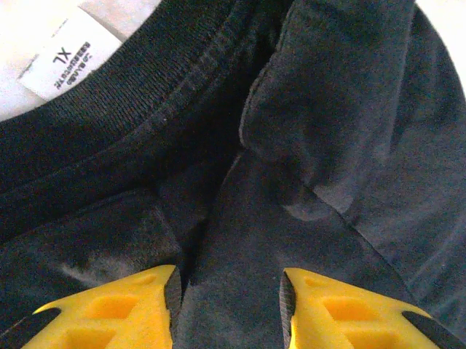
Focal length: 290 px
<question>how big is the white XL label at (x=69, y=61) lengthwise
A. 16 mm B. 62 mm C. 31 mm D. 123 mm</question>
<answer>C. 31 mm</answer>
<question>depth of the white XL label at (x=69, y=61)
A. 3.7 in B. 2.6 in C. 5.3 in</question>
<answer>A. 3.7 in</answer>
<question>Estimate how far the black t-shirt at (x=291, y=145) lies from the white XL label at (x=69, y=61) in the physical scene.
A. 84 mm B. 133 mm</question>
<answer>A. 84 mm</answer>
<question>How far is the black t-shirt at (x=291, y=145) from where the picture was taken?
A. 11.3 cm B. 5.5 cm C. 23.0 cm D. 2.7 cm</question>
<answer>A. 11.3 cm</answer>
